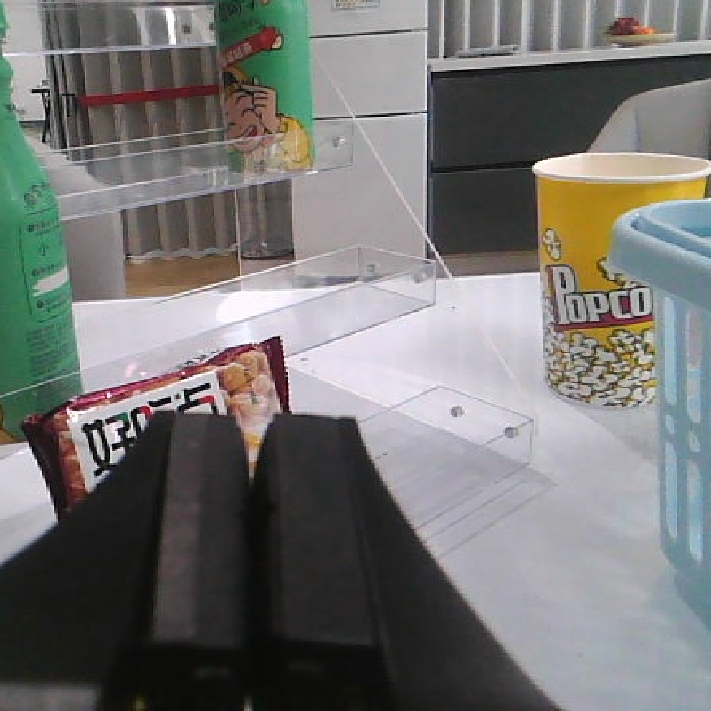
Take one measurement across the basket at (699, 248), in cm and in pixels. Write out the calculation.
Real size: about 19.5 cm
Edge pixels: (687, 202), (687, 598)
Apparent size = 598 - 202 = 396 px
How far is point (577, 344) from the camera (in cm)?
58.8
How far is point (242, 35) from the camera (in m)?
0.53
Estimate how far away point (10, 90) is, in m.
0.36
